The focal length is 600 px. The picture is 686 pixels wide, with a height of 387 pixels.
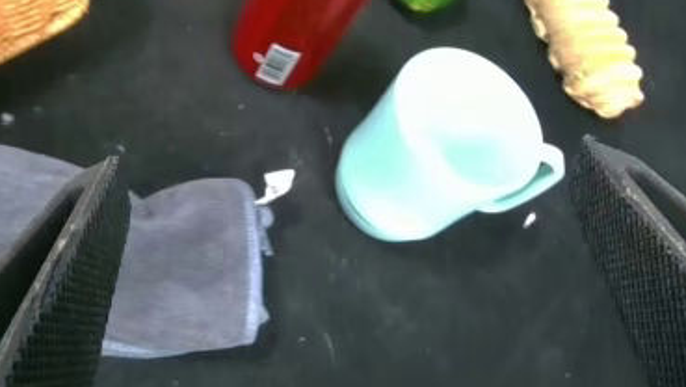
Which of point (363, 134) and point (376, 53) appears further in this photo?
point (376, 53)

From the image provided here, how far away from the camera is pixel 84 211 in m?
0.098

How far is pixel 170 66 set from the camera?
0.336 meters

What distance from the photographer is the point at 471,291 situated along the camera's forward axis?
0.362m

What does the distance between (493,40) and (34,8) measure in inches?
12.57

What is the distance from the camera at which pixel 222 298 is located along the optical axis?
0.255 m

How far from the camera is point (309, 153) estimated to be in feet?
1.156

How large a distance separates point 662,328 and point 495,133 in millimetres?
209

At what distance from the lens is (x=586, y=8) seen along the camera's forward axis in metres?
0.471

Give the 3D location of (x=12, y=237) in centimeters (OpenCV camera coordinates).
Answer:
(-13.4, 1.8, 23.3)

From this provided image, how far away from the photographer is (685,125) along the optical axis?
514mm

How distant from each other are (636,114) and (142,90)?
38.3 cm

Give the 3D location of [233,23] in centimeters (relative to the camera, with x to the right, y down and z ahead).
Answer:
(-6.9, -10.6, 36.9)

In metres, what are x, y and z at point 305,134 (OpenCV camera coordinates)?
(-0.023, -0.035, 0.356)

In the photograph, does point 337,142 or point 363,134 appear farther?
point 337,142

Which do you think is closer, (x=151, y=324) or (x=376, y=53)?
(x=151, y=324)

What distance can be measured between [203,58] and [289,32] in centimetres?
6.4

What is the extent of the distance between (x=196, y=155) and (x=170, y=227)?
0.074 m

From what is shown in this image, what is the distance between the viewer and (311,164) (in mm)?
350

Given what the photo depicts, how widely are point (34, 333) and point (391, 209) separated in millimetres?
252

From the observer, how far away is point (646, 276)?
0.325ft

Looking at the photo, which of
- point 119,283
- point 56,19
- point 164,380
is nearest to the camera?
point 119,283

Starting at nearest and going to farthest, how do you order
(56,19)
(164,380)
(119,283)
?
(119,283) < (164,380) < (56,19)
